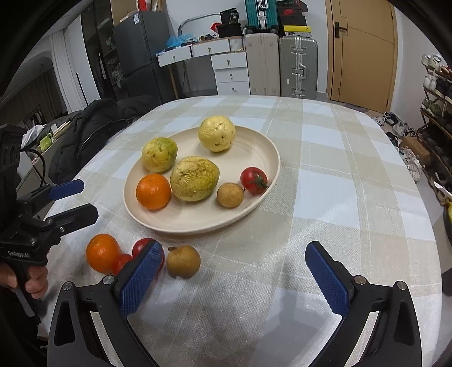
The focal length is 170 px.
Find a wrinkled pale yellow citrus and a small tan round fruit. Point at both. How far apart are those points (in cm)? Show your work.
Wrinkled pale yellow citrus: pixel (194, 178), depth ~ 16.9 cm
Small tan round fruit: pixel (230, 195), depth ~ 17.3 cm
Offset in the image plane ~ 4.0 cm
Depth offset = 17.3 - 16.9 = 0.4 cm
Total distance = sqrt(offset in the image plane**2 + depth offset**2) = sqrt(4.0**2 + 0.4**2) = 4.0 cm
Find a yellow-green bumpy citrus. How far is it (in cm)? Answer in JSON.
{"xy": [160, 154], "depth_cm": 21.0}
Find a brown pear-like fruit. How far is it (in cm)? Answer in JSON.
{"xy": [183, 260], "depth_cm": 13.0}
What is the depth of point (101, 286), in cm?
5.4
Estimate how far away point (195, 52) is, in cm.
168.9
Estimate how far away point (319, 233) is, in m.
0.157
